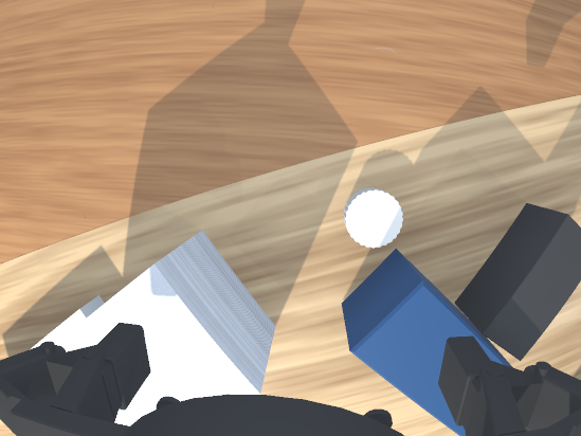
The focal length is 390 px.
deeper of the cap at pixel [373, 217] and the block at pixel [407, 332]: the cap
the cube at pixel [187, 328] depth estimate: 0.127 metres
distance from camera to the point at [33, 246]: 0.190 metres
